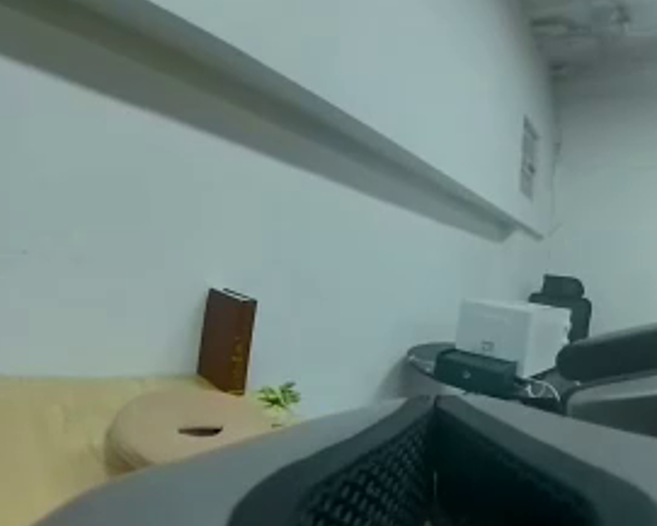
the box seen at (187,427) z distance from camera (inches)	19
range offset the spot at pixel (447,192) behind the spot at pixel (427,471) (inches)	65
est. distance the spot at pixel (486,44) to the box seen at (187,427) (inches)	81
the spot at pixel (573,166)/the spot at pixel (466,517) closer to camera	spot at pixel (466,517)
depth excess of the spot at pixel (486,44) over the spot at pixel (277,401) (inches)	35
